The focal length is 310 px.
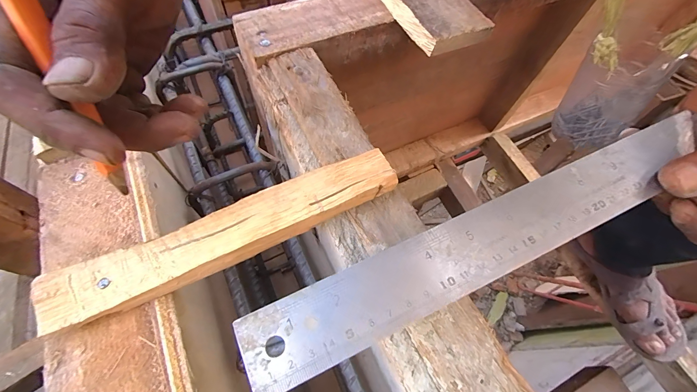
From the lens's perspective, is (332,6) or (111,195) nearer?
(111,195)

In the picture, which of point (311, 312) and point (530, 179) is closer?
point (311, 312)

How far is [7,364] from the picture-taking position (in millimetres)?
429

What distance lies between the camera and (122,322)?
16.9cm

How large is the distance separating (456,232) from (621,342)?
215.5 cm

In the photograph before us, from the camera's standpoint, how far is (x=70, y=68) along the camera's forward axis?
112 mm

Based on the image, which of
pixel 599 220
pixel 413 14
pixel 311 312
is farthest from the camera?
pixel 413 14

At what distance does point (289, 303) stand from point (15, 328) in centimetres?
187.7

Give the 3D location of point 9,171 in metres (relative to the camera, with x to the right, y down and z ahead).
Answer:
(-1.838, -0.135, 1.656)

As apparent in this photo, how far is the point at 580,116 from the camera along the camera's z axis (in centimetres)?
33.5

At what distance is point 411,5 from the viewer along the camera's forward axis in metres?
0.282

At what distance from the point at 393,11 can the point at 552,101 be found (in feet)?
2.214

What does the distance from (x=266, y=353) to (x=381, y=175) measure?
0.382ft

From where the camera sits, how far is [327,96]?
0.815 ft

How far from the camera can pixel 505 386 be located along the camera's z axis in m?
0.160

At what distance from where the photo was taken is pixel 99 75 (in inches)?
4.56

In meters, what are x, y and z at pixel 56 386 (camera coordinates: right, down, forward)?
(-0.146, 0.095, 0.153)

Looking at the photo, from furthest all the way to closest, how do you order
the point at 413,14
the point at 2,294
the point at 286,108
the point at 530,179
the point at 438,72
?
the point at 2,294 > the point at 530,179 > the point at 438,72 > the point at 413,14 > the point at 286,108

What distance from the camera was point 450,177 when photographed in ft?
2.314

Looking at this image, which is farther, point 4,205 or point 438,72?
point 438,72

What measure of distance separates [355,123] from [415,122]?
414 millimetres

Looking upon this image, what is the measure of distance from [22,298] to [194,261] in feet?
6.226

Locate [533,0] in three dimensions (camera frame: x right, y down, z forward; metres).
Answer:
(0.226, -0.239, 0.373)
